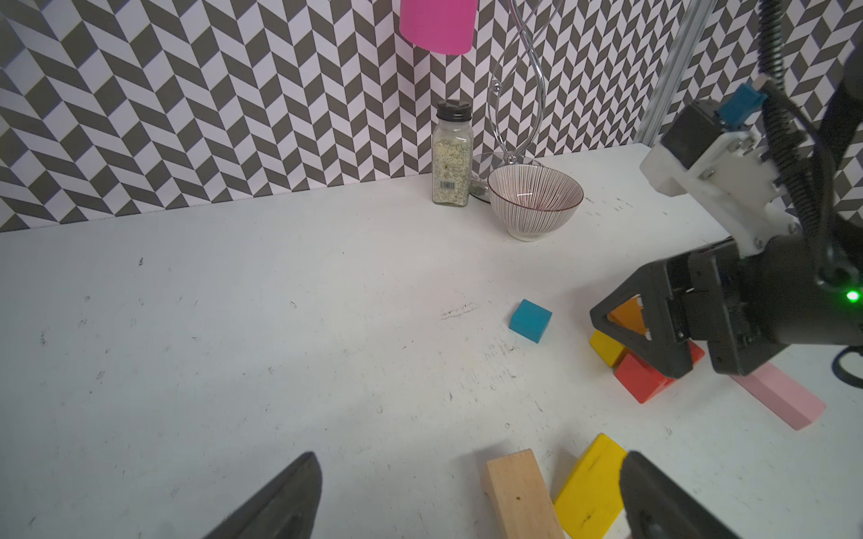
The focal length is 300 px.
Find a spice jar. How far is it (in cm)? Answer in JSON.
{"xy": [452, 158], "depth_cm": 38.3}
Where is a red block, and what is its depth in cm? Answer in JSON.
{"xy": [639, 377], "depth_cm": 23.8}
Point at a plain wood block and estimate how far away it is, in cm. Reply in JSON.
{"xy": [518, 494], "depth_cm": 16.5}
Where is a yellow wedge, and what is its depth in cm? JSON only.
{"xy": [588, 485], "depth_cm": 17.8}
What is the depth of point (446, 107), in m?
0.355
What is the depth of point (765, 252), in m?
0.165
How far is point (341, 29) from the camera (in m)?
0.370
